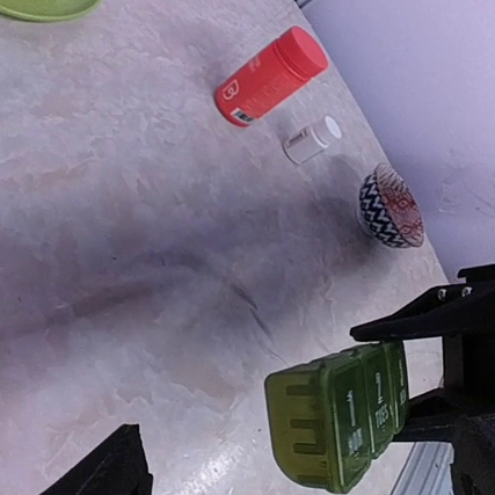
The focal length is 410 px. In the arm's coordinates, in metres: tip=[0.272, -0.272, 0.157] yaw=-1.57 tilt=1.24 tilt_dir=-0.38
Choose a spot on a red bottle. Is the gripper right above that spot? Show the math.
Red bottle: at (295, 58)
Spot straight below the gripper: (89, 455)
Error right in the image ≈ 0.056 m
Error up in the image ≈ 0.312 m
Image right, in the arm's axes = (cos(yaw), sin(yaw)) = (cos(-1.57), sin(-1.57)) = (0.001, -1.000)
Image up, in the arm's axes = (-sin(yaw), cos(yaw)) = (1.000, 0.001)
Move = error right × image right + error up × image up = 0.056 × (0.001, -1.000) + 0.312 × (1.000, 0.001) = (0.312, -0.056) m
Target = tip + move = (0.272, -0.272) + (0.312, -0.056) = (0.584, -0.328) m
Length of the move = √(0.312² + (-0.056)²) = 0.317 m
Lined up (within 0.02 m)? 0.317 ≥ 0.02, so no
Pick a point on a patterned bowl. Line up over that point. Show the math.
Patterned bowl: at (390, 217)
Spot straight below the gripper: (89, 455)
Error right in the image ≈ 0.260 m
Error up in the image ≈ 0.276 m
Image right, in the arm's axes = (cos(yaw), sin(yaw)) = (cos(-1.57), sin(-1.57)) = (0.001, -1.000)
Image up, in the arm's axes = (-sin(yaw), cos(yaw)) = (1.000, 0.001)
Move = error right × image right + error up × image up = 0.260 × (0.001, -1.000) + 0.276 × (1.000, 0.001) = (0.276, -0.260) m
Target = tip + move = (0.272, -0.272) + (0.276, -0.260) = (0.548, -0.532) m
Length of the move = √(0.276² + (-0.260)²) = 0.379 m
Lined up before moving (within 0.02 m)? 0.379 ≥ 0.02, so no
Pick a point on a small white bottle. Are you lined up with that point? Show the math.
Small white bottle: at (318, 136)
Spot straight below the gripper: (89, 455)
Error right in the image ≈ 0.149 m
Error up in the image ≈ 0.328 m
Image right, in the arm's axes = (cos(yaw), sin(yaw)) = (cos(-1.57), sin(-1.57)) = (0.001, -1.000)
Image up, in the arm's axes = (-sin(yaw), cos(yaw)) = (1.000, 0.001)
Move = error right × image right + error up × image up = 0.149 × (0.001, -1.000) + 0.328 × (1.000, 0.001) = (0.328, -0.149) m
Target = tip + move = (0.272, -0.272) + (0.328, -0.149) = (0.600, -0.421) m
Length of the move = √(0.328² + (-0.149)²) = 0.360 m
Lined up (within 0.02 m)? 0.360 ≥ 0.02, so no
